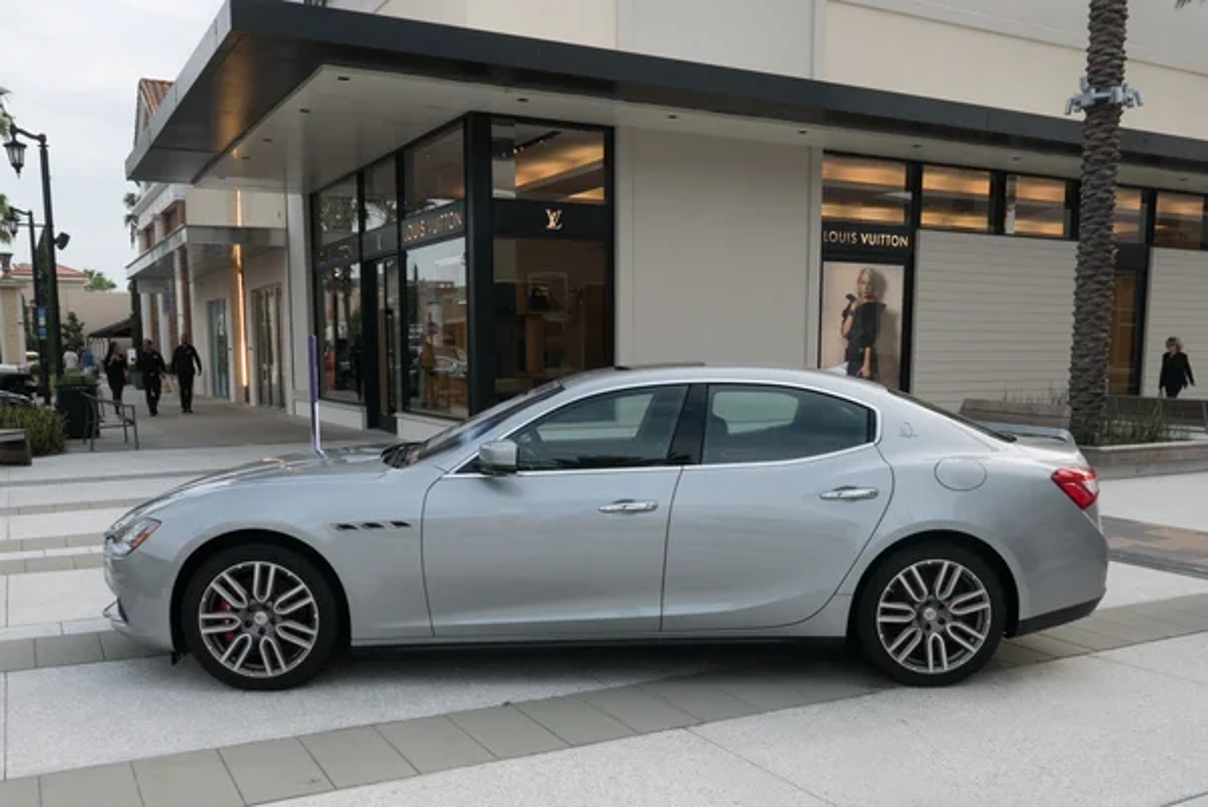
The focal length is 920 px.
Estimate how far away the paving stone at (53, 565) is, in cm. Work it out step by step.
Endpoints: (23, 567), (78, 563)
True size ≈ 41.4 cm
Size in the image = sqrt((78 - 23)^2 + (567 - 563)^2) = 55 px
Distance = focal length * true size / size in the image = 920 * 41.4 / 55 = 692.5 cm
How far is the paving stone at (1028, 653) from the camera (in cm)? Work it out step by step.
Endpoints: (993, 660), (1047, 651)
True size ≈ 30.2 cm
Size in the image = sqrt((1047 - 993)^2 + (660 - 651)^2) = 55 px
Distance = focal length * true size / size in the image = 920 * 30.2 / 55 = 505.2 cm
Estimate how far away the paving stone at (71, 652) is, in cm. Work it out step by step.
Endpoints: (35, 653), (104, 647)
True size ≈ 38.3 cm
Size in the image = sqrt((104 - 35)^2 + (653 - 647)^2) = 69 px
Distance = focal length * true size / size in the image = 920 * 38.3 / 69 = 510.7 cm
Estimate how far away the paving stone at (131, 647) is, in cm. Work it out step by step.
Endpoints: (101, 656), (165, 652)
True size ≈ 35.2 cm
Size in the image = sqrt((165 - 101)^2 + (656 - 652)^2) = 64 px
Distance = focal length * true size / size in the image = 920 * 35.2 / 64 = 506.0 cm
